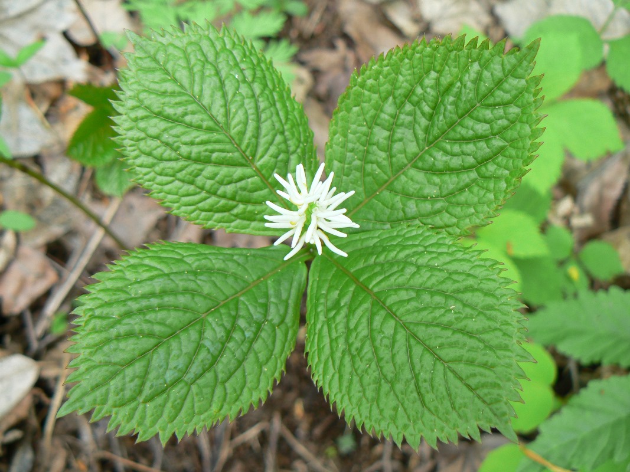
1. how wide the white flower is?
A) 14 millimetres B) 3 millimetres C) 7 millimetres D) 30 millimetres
D
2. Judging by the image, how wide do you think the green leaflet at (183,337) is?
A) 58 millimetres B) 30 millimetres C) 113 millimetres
A
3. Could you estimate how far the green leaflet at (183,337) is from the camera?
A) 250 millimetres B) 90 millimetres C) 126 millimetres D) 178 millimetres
D
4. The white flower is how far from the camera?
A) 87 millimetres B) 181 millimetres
B
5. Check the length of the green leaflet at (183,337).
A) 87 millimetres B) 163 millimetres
A
